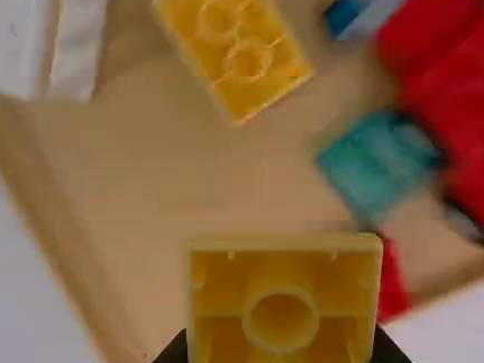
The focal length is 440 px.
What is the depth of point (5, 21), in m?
0.12
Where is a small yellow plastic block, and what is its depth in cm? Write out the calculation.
Pixel: (282, 321)
Endpoints: (189, 343), (372, 343)
Apparent size = 372 - 189 = 183 px
True size ≈ 3.3 cm
Distance from the camera = focal length * true size / apparent size = 440 * 3.3 / 183 = 7.9 cm
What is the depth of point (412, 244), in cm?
19.3
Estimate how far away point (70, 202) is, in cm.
16.9
